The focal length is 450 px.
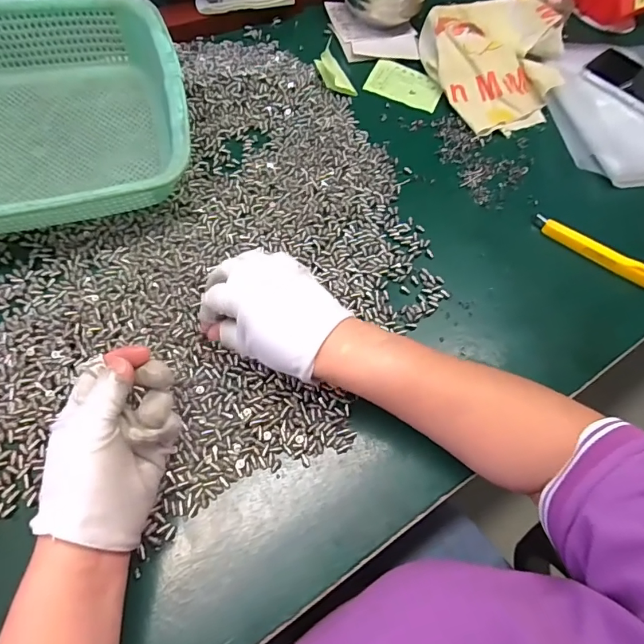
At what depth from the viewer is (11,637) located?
0.819 feet

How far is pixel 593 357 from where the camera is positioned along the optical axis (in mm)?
392

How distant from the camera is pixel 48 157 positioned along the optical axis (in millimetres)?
437

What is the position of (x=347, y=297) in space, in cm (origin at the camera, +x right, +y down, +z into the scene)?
(2.4, -2.4, 40.9)

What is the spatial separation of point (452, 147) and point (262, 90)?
23.0cm

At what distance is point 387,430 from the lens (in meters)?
0.361

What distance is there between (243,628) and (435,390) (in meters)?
0.202

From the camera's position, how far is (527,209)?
47.2cm

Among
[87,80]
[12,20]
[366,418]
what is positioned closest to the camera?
[366,418]

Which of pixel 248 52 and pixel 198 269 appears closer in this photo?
pixel 198 269

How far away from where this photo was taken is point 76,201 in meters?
0.354

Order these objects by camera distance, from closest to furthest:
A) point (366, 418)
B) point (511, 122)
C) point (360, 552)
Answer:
point (360, 552) < point (366, 418) < point (511, 122)

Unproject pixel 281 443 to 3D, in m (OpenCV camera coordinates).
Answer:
(-0.031, 0.094, 0.354)

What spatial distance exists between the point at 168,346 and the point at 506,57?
21.05 inches

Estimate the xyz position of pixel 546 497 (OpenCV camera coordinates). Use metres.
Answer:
(0.151, 0.117, 0.303)

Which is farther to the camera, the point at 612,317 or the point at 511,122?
the point at 511,122

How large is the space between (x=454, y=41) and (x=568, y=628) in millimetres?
584

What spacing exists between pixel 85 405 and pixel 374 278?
0.258 metres

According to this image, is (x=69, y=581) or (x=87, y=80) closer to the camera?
(x=69, y=581)

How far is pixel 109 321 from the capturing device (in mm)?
388

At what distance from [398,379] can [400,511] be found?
10.2 cm

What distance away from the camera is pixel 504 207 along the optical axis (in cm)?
47.4

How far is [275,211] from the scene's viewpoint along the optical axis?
1.467ft
